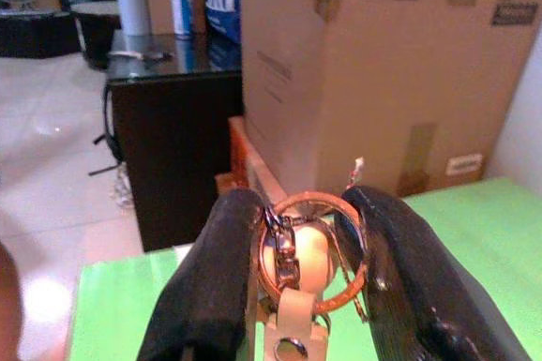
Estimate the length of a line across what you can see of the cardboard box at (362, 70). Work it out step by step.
Physical span: about 45.5 cm
Edge pixels: (243, 70), (521, 70)
Apparent span = 521 - 243 = 278 px
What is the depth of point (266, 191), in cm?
64.4
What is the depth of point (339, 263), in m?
0.092
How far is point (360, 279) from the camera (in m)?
0.083
